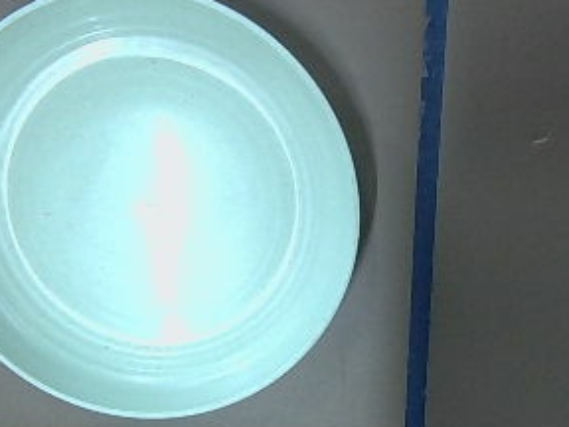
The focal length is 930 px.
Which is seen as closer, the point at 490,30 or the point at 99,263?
the point at 490,30

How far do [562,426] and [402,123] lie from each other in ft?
0.559

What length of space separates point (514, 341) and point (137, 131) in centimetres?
20.4

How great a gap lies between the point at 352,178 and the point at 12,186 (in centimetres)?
15.7

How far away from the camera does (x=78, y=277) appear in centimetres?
44.5

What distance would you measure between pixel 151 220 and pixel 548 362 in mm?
202

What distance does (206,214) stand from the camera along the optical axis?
43.4cm

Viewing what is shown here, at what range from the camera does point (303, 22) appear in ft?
1.373

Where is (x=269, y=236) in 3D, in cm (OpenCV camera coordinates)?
(-0.7, 1.1, 43.2)

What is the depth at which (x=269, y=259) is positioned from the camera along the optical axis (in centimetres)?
43.4

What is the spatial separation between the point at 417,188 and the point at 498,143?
0.139 ft

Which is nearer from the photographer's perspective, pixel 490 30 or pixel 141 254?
pixel 490 30

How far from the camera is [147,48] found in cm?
41.8

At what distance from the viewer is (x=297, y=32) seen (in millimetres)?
420

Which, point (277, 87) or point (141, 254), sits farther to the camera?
point (141, 254)

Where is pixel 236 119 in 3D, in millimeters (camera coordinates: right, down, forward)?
(-21, -42, 423)

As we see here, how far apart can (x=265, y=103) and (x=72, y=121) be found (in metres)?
0.089

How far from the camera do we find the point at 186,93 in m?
0.423

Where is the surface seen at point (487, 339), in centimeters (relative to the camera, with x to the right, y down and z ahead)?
(9.8, 6.1, 44.0)

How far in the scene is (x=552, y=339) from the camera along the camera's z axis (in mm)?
437

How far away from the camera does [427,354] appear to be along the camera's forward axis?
1.460ft
